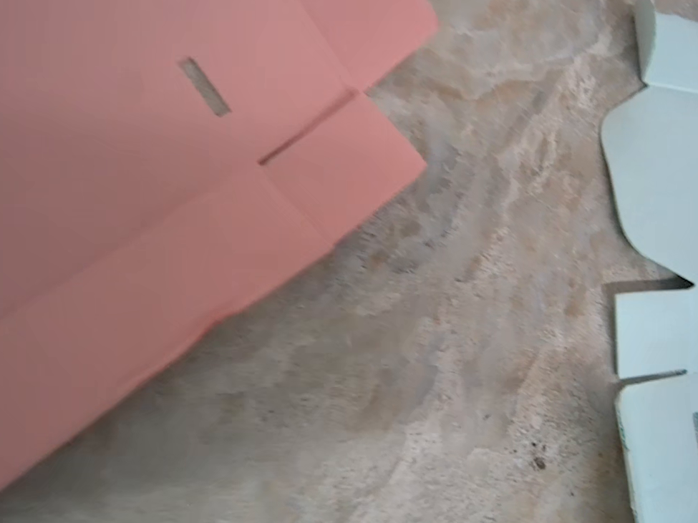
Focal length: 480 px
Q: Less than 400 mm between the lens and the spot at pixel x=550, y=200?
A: Yes.
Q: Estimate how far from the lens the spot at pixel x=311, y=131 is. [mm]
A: 183 mm.
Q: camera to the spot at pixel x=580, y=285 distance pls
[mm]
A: 197 mm.
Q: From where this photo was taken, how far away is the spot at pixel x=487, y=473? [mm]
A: 172 mm.
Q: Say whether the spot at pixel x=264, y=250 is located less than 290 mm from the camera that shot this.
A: Yes.
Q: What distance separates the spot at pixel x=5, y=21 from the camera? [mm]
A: 172 mm.
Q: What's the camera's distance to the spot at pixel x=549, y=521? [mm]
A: 173 mm.
